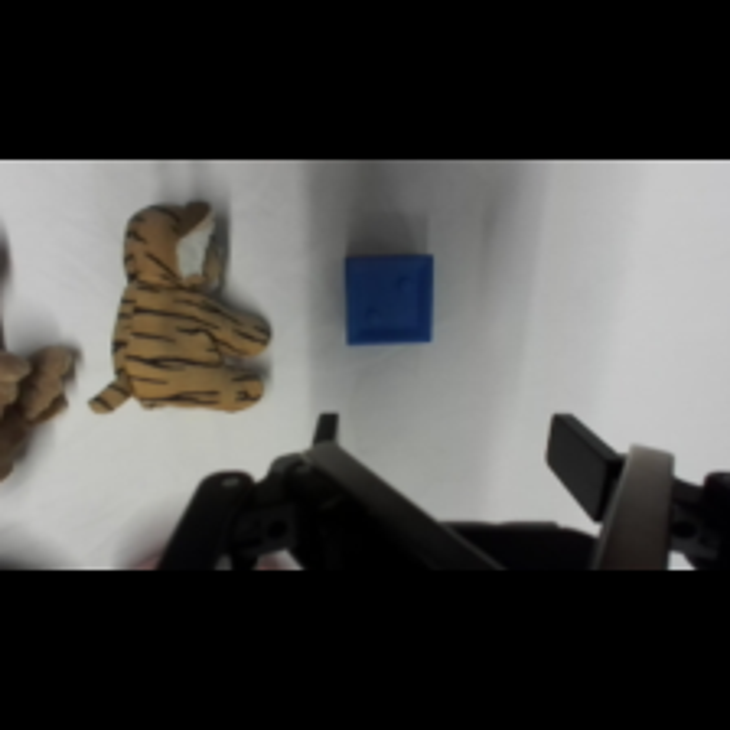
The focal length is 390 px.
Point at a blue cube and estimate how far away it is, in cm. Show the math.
Location: (389, 298)
Edges: (389, 259), (389, 343)
Size in pixels = 343 - 259 = 84 px
Physical size: about 5.4 cm
Depth = focal length * physical size / size in pixels = 390 * 5.4 / 84 = 25.1 cm
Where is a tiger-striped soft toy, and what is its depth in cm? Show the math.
Location: (174, 347)
Edges: (180, 210), (180, 405)
Size in pixels = 405 - 210 = 195 px
Physical size: about 11.7 cm
Depth = focal length * physical size / size in pixels = 390 * 11.7 / 195 = 23.4 cm
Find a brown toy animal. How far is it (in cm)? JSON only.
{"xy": [30, 392], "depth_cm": 27.3}
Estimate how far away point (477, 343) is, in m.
0.309
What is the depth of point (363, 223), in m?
0.281
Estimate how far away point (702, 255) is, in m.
0.301
